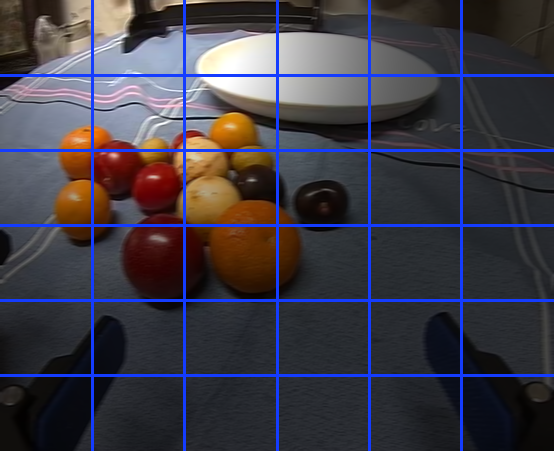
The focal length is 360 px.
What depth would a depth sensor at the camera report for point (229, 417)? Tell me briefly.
The distance between the lens and point (229, 417) is 12.6 centimetres.
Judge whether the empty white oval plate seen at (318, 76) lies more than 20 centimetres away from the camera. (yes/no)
yes
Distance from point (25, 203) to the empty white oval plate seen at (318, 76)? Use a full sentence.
The distance of the empty white oval plate seen at (318, 76) from point (25, 203) is about 32.7 centimetres.
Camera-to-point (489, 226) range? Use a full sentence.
In this image, the depth of point (489, 226) is roughly 20.2 centimetres.
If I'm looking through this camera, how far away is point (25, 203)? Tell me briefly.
Point (25, 203) is at a depth of 23.0 centimetres.
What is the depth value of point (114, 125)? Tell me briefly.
The distance between the lens and point (114, 125) is 31.9 centimetres.
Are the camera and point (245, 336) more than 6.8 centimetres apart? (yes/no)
yes
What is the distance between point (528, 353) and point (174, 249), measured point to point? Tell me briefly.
Straight-line distance, point (528, 353) to point (174, 249): 17.3 centimetres.
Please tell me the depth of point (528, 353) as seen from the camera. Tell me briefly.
Point (528, 353) lies at roughly 13.1 centimetres from the camera.
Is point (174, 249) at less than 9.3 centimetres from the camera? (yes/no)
no
